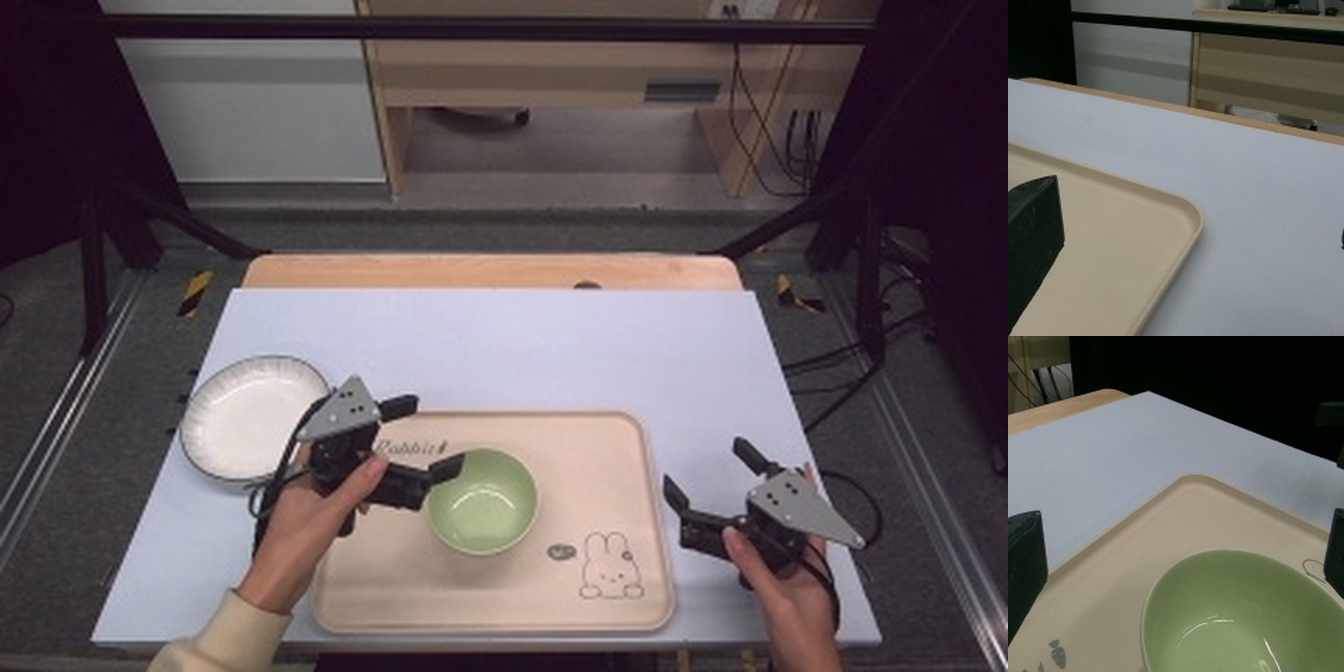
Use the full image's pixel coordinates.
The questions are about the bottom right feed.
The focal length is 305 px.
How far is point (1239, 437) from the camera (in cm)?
50.2
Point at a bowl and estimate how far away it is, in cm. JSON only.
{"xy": [1256, 615], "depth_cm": 21.2}
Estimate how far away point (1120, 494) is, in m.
0.34
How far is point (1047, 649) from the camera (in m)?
0.20
